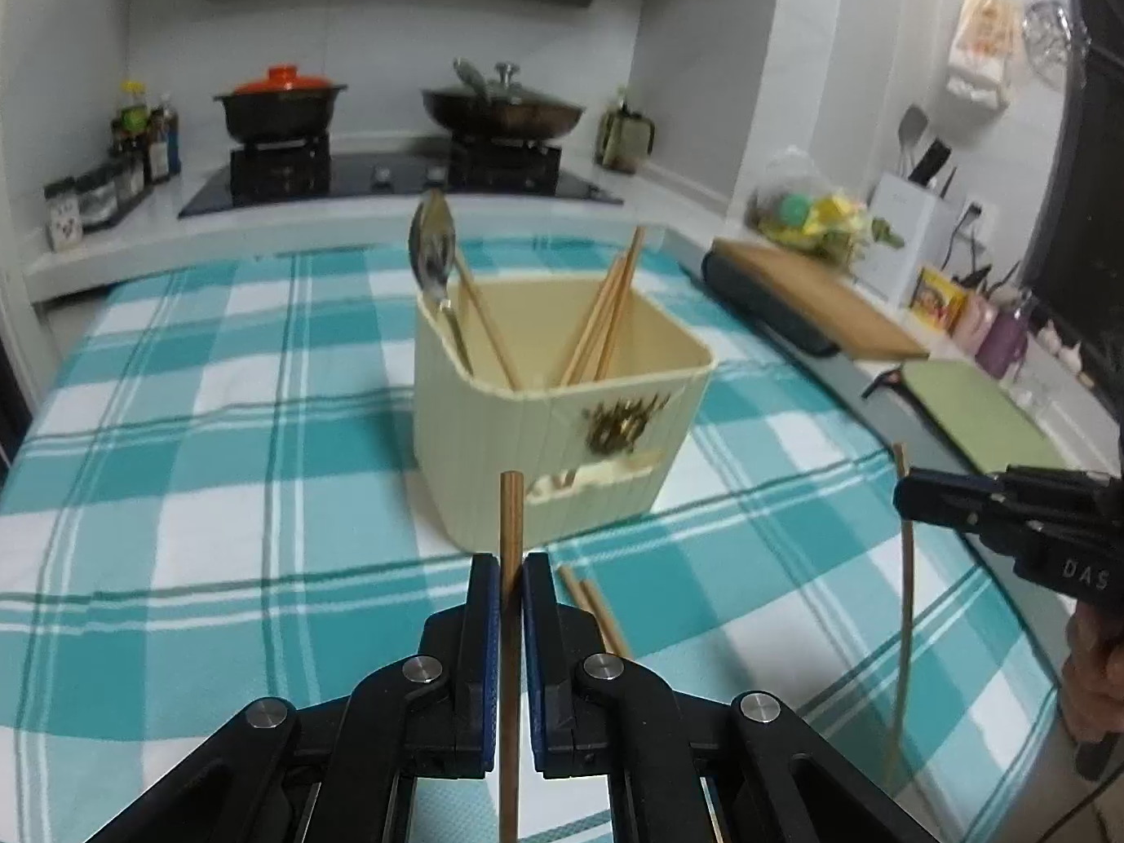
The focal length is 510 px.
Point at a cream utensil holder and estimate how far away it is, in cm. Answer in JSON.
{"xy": [559, 423], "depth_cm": 24.7}
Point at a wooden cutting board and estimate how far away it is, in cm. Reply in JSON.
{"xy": [819, 292], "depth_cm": 58.4}
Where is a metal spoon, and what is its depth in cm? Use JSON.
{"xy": [433, 252], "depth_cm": 27.7}
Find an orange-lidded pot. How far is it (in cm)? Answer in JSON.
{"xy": [281, 103], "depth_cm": 63.7}
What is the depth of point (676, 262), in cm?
76.3
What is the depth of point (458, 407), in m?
0.25
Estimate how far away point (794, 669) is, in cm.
26.0
